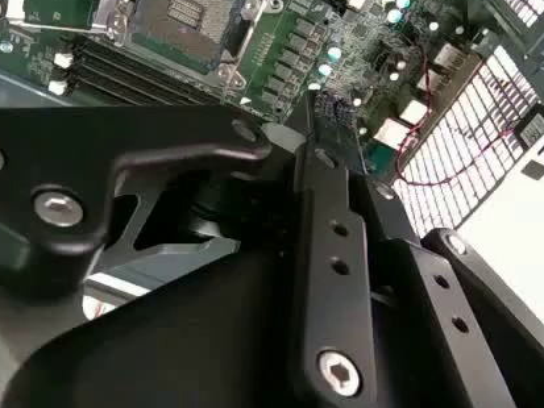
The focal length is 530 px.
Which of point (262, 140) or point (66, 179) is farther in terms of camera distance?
point (262, 140)

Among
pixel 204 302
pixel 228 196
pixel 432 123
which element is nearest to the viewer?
pixel 204 302

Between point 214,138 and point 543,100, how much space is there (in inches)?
7.01

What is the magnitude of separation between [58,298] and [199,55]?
0.29 meters

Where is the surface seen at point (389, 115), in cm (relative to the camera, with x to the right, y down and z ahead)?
(7.4, -5.6, 33.4)

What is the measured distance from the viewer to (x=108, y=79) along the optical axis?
357mm

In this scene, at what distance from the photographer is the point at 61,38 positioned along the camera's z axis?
0.34 metres

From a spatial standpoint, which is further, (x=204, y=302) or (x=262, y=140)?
(x=262, y=140)

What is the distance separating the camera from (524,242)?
44.3 cm

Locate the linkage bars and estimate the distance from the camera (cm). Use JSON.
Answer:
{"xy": [461, 363], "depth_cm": 8.0}

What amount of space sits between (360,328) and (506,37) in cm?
25.4

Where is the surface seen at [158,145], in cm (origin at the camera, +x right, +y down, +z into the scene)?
(-2.1, -1.1, 9.9)

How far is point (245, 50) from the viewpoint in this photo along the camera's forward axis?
13.36 inches

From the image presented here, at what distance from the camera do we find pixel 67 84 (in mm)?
350

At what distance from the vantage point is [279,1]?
1.050ft

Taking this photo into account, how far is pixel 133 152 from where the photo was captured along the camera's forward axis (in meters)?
0.09

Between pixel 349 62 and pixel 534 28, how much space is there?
0.13 m

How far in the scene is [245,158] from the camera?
4.42 inches
